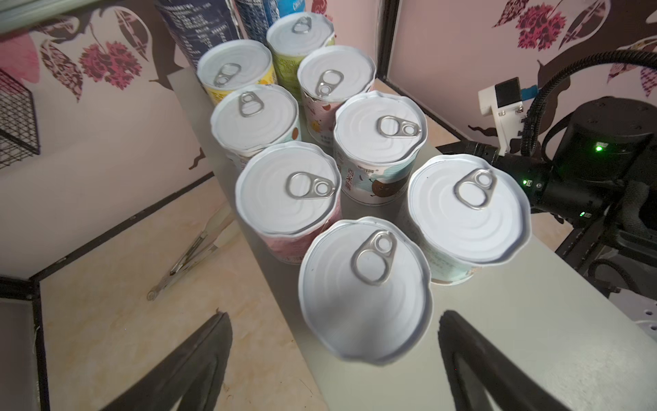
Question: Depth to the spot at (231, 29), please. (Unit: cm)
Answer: 25.0cm.

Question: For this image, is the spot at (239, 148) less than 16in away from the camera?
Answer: Yes.

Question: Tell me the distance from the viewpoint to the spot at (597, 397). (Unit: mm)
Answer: 151mm.

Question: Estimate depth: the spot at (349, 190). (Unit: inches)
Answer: 8.5in.

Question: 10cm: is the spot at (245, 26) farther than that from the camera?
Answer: Yes.

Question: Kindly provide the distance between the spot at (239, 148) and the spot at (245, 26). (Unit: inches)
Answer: 7.4in.

